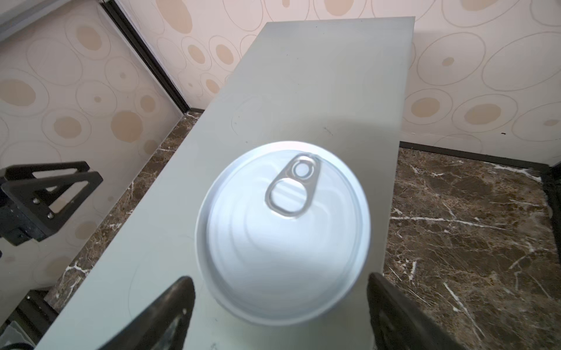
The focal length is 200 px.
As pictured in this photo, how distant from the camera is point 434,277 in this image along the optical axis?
0.395 m

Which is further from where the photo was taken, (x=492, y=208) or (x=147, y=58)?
(x=147, y=58)

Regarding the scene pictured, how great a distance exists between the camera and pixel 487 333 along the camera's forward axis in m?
0.340

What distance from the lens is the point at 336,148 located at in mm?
171

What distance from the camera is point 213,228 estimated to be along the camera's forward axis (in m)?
0.156

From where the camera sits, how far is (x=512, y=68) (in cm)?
36.7

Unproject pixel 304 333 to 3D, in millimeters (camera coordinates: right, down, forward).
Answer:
(14, 86, 112)

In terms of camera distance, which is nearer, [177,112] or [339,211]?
[339,211]

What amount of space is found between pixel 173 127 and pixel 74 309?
84.9 centimetres

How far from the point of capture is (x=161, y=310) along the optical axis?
7.1 centimetres

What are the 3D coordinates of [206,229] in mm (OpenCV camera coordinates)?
(-59, 42, 156)

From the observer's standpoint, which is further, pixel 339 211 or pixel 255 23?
pixel 255 23

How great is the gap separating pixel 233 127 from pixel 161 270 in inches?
5.45

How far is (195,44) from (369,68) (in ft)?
1.942

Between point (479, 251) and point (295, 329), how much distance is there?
494 mm

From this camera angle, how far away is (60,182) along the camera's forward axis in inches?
9.41

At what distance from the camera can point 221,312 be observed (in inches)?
4.97
